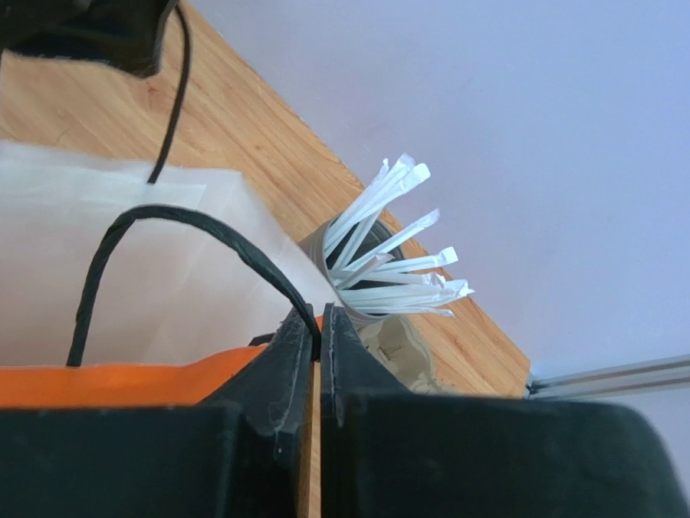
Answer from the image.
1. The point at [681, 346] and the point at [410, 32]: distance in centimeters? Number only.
54.1
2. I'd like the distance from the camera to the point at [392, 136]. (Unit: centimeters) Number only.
65.5
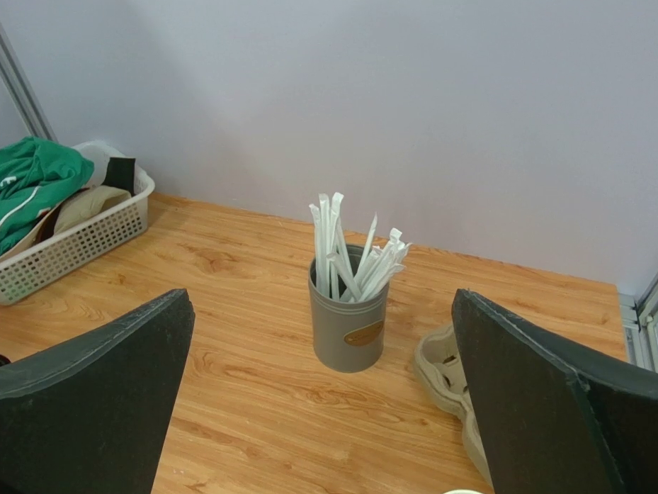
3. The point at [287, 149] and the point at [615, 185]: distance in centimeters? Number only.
51.1
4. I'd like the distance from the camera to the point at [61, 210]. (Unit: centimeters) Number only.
73.9
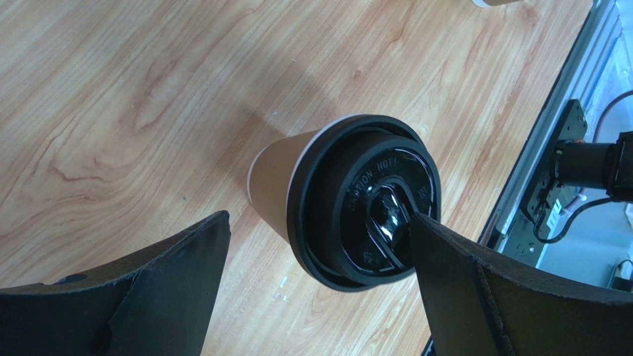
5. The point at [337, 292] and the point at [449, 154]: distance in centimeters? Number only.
18.8
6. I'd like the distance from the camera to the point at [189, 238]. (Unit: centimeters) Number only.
10.5
